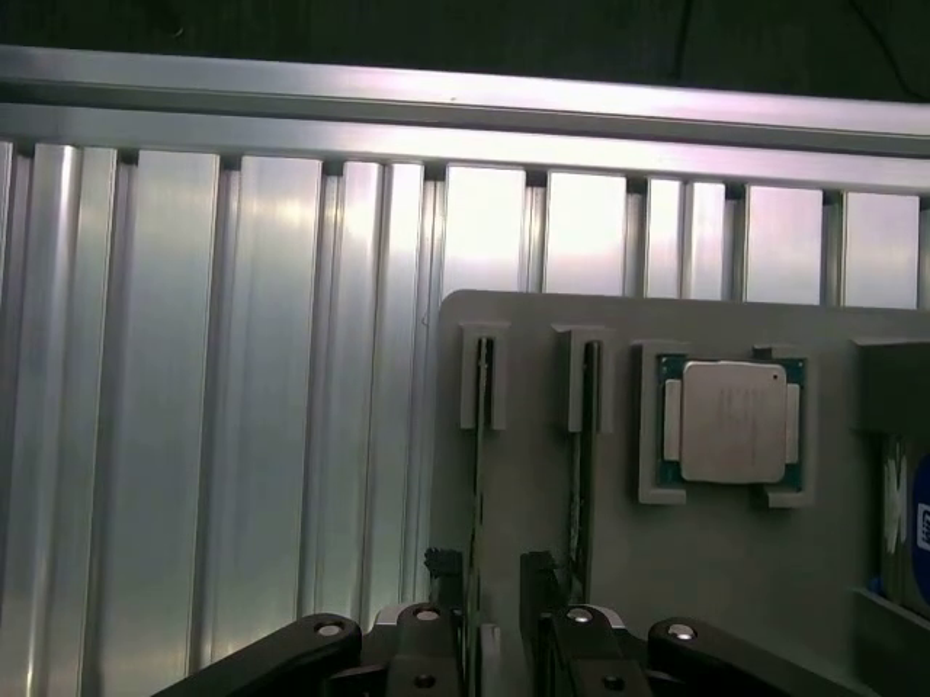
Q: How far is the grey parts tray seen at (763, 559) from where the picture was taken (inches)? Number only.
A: 8.4
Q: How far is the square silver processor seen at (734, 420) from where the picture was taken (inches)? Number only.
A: 7.9
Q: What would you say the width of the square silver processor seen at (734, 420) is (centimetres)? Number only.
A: 3.7
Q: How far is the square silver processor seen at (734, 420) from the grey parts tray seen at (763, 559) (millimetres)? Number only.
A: 58
